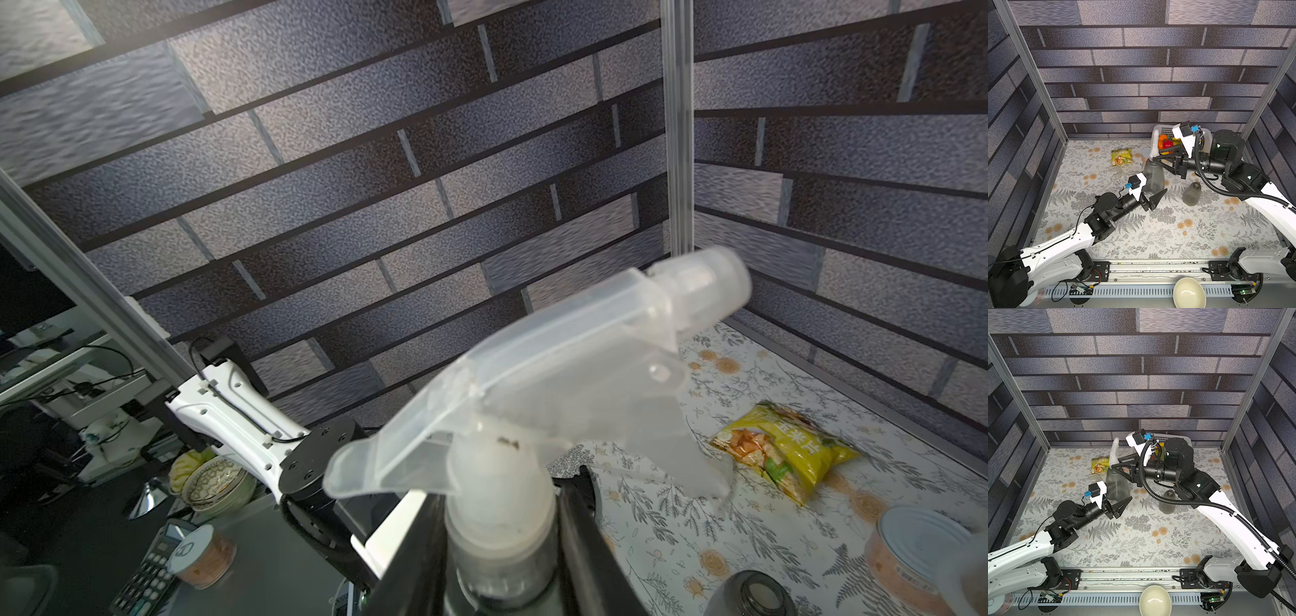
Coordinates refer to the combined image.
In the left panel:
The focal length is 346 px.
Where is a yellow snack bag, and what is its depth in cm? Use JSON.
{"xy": [787, 455], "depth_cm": 47.4}
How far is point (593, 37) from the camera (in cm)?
58.0
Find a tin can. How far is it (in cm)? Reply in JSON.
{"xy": [905, 561], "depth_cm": 34.5}
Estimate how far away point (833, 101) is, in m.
0.454
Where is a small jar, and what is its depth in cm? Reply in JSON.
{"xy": [201, 555], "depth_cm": 59.7}
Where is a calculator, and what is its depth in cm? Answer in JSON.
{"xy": [149, 573], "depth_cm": 64.6}
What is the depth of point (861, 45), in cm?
40.9
